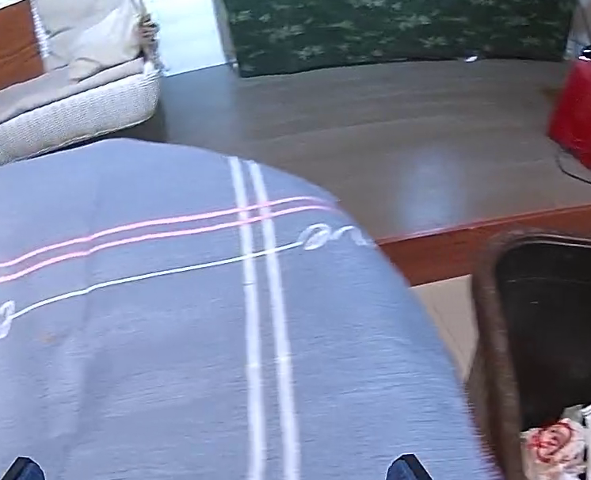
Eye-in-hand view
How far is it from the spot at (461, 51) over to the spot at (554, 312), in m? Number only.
2.27
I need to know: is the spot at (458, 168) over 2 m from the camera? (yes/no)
No
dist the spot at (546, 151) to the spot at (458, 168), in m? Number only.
0.38
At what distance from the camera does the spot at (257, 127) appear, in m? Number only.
1.73
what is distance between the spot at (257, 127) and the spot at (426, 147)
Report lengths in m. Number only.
0.60
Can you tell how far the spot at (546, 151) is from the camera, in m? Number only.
1.48
